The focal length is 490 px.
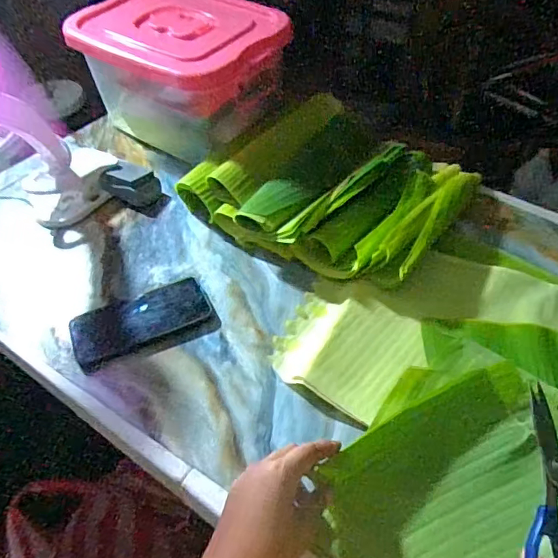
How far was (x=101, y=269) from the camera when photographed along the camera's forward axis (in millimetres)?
668

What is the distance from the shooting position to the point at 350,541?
0.426 meters

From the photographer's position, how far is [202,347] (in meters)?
0.575

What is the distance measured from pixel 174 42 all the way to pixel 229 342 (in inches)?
17.74

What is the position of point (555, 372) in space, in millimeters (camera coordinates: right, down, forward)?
(298, 101, 527)

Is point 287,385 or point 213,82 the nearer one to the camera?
point 287,385

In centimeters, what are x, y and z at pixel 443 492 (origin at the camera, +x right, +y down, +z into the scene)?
(14.7, 19.1, 44.1)

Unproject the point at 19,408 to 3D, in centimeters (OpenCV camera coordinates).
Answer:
(-45.4, 22.7, 87.6)

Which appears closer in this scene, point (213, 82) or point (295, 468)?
point (295, 468)

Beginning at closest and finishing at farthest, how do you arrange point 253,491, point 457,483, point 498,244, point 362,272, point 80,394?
1. point 253,491
2. point 457,483
3. point 80,394
4. point 362,272
5. point 498,244

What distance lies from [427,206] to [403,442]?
31.3 centimetres

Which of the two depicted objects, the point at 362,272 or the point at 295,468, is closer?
the point at 295,468

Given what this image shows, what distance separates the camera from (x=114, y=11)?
785 mm

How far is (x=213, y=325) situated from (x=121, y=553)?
21.90 inches

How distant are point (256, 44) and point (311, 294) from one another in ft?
1.188

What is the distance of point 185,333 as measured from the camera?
1.927 ft

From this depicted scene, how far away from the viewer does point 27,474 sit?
84.6 cm

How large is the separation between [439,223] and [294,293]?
0.219 m

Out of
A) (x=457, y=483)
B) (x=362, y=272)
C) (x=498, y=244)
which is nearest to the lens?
(x=457, y=483)

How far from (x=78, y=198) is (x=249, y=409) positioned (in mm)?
424

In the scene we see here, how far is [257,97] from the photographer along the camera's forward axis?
714 millimetres

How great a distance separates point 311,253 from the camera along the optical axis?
626mm

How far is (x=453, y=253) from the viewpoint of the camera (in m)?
0.653
